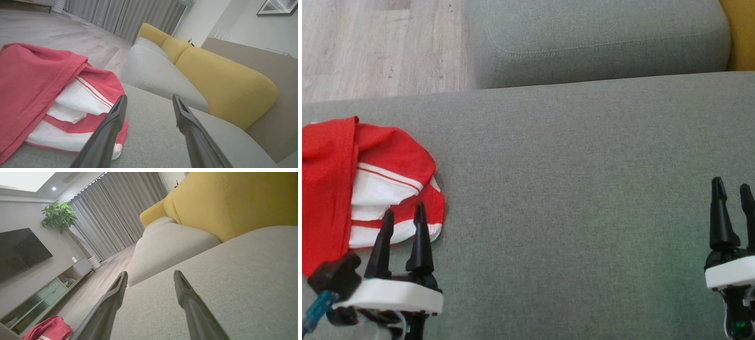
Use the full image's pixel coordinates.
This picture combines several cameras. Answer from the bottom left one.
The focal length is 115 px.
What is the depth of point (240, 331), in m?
0.159
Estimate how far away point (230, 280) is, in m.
0.238
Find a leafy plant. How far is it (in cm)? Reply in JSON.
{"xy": [58, 215], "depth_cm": 270.1}
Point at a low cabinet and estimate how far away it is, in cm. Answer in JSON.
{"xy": [46, 293], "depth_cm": 180.9}
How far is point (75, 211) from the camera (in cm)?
342.5
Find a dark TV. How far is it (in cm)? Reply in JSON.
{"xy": [21, 251], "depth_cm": 191.2}
